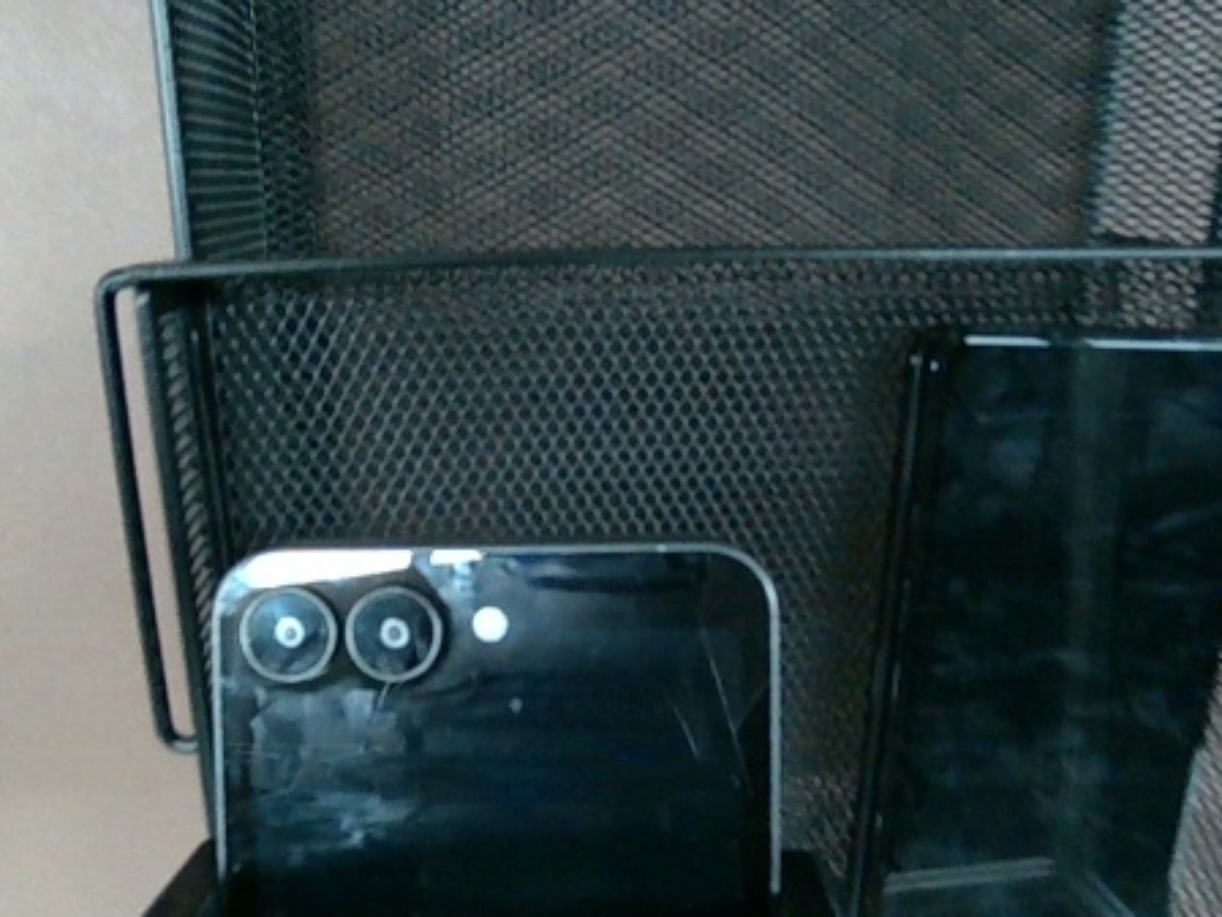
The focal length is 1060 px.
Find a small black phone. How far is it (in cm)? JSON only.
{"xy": [499, 771], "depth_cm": 13.9}
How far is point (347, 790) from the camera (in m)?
0.14
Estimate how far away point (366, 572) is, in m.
0.14
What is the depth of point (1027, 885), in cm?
22.4
